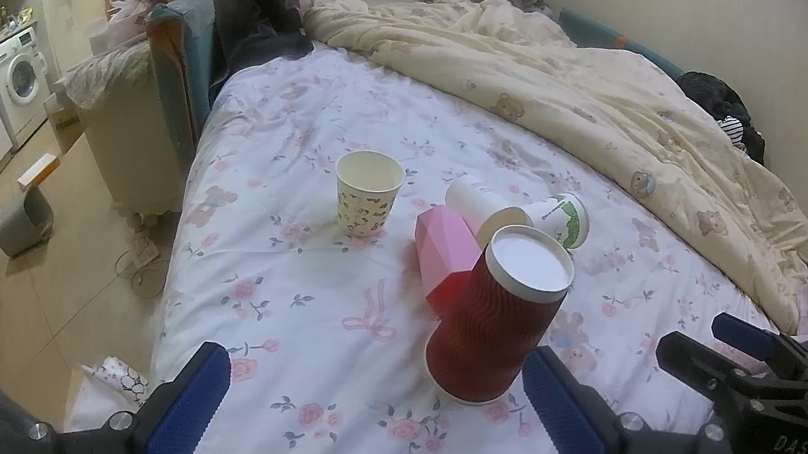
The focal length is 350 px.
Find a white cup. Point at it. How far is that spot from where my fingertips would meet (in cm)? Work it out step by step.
Where the fingertips would meet: pixel (374, 338), depth: about 13.1 cm
White cup: pixel (371, 177), depth: about 33.9 cm
Ahead = object depth - fingertip depth = 33.9 - 13.1 = 20.8 cm
Right of the fingertips: about -0.3 cm
Down from the fingertips: about -10.4 cm
Distance = sqrt(ahead^2 + right^2 + down^2) = sqrt(20.8^2 + (-0.3)^2 + (-10.4)^2) = 23.3 cm
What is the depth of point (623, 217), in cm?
43.6
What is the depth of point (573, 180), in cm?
48.0
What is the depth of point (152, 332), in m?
0.756
